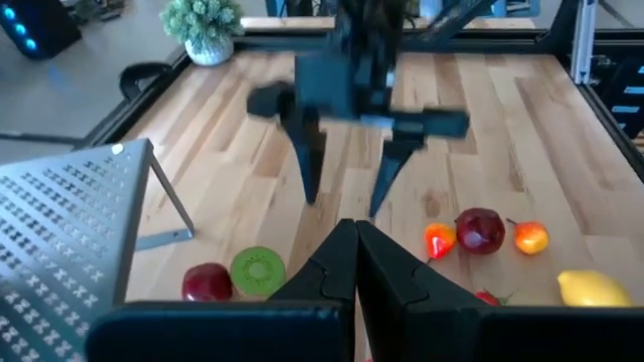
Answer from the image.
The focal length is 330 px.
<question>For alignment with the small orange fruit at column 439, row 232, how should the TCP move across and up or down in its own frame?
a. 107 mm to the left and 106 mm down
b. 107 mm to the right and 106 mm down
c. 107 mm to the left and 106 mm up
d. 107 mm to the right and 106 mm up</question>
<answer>b</answer>
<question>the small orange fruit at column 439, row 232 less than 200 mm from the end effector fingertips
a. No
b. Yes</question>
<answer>a</answer>
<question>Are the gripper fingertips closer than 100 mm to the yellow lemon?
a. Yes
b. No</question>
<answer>b</answer>
